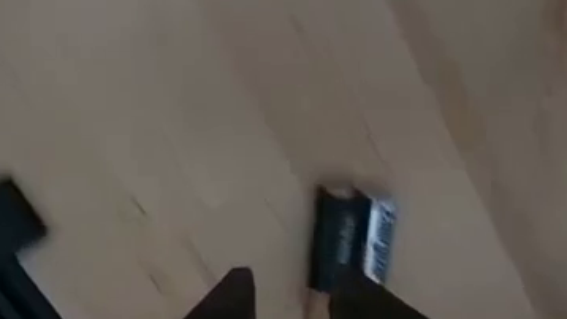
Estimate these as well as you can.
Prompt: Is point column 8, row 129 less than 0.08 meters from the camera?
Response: no

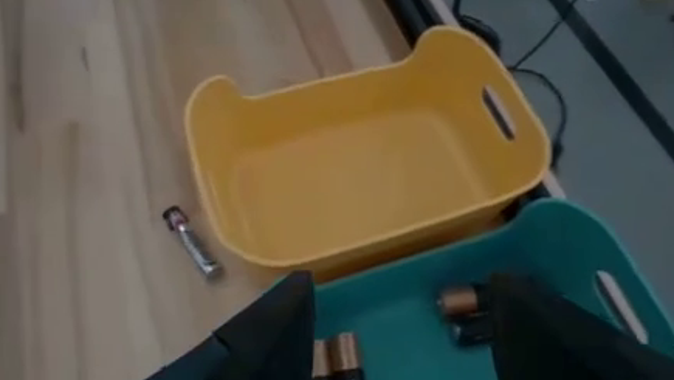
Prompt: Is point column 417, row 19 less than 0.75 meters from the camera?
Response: yes

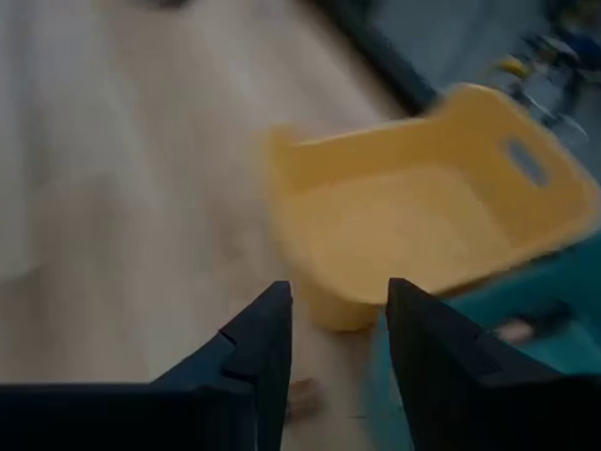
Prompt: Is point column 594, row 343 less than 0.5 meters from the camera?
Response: yes

